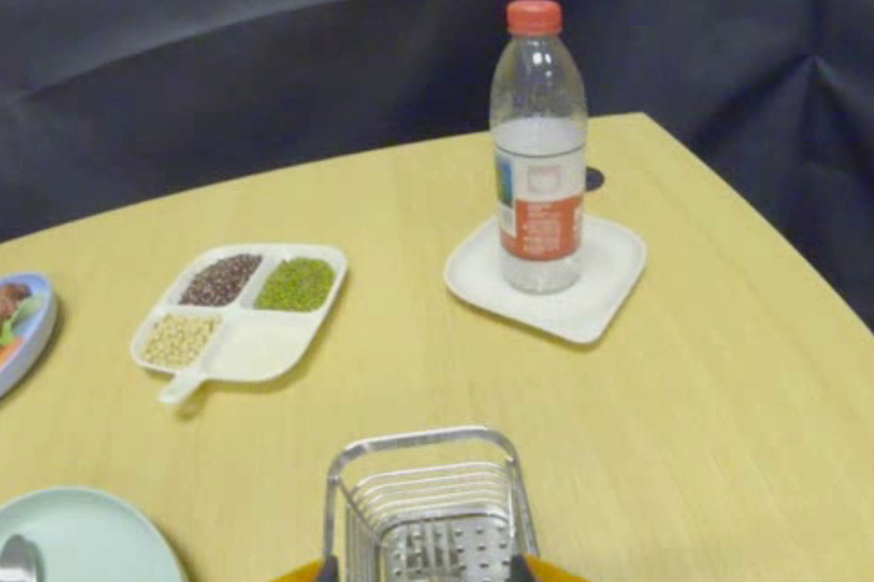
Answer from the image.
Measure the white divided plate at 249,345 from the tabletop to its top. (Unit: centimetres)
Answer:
1.5
